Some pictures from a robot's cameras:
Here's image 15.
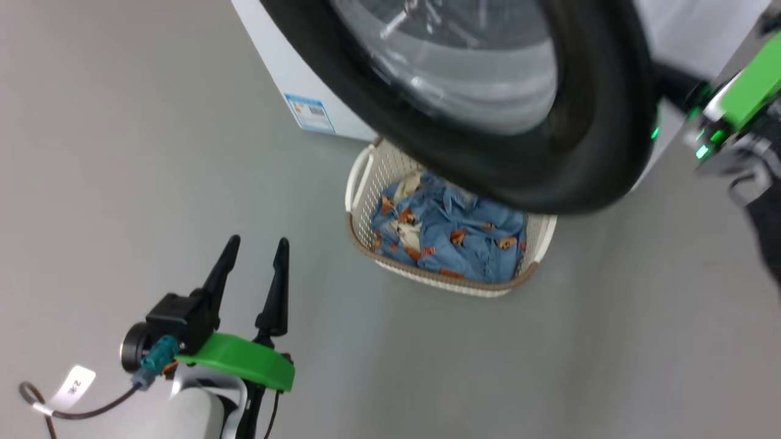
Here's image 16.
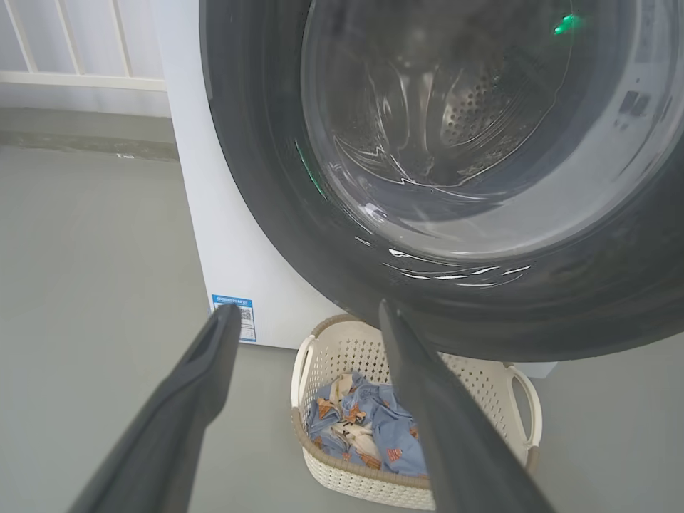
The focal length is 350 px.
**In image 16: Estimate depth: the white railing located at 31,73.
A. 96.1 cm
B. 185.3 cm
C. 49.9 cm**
A. 96.1 cm

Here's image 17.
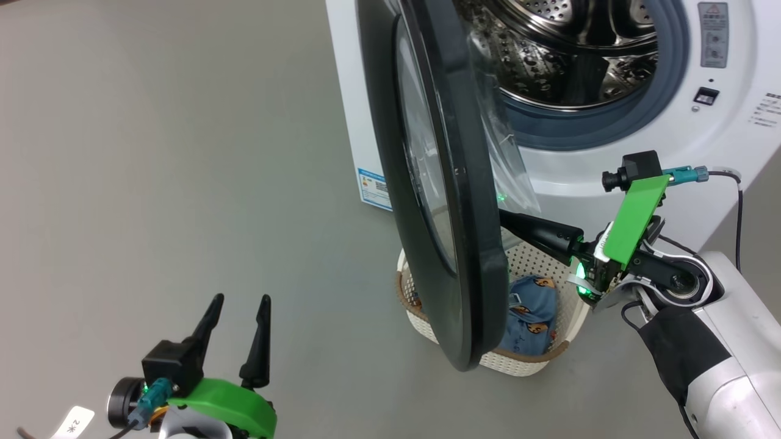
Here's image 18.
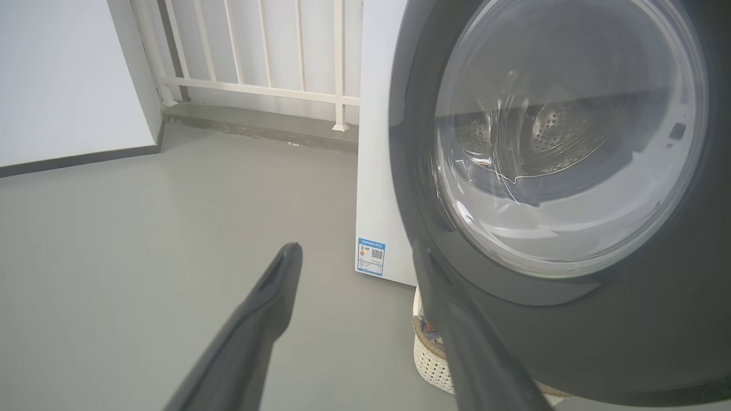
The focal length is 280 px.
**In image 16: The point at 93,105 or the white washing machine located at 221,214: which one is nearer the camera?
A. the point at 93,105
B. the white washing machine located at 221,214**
B. the white washing machine located at 221,214

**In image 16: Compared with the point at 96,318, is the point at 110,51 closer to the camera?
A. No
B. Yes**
A. No

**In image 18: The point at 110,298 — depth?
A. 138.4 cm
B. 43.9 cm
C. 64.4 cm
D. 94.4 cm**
C. 64.4 cm

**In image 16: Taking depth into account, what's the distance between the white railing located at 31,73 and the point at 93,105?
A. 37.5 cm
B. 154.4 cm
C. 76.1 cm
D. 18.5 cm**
D. 18.5 cm

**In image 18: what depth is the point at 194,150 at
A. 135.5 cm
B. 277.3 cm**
A. 135.5 cm

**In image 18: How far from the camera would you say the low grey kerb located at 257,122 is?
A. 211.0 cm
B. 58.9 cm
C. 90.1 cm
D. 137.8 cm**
D. 137.8 cm

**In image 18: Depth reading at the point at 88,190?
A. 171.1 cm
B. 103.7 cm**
B. 103.7 cm

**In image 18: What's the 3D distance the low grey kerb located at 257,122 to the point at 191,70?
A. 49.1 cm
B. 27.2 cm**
A. 49.1 cm

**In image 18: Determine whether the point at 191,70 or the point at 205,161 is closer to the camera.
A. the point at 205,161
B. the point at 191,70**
A. the point at 205,161

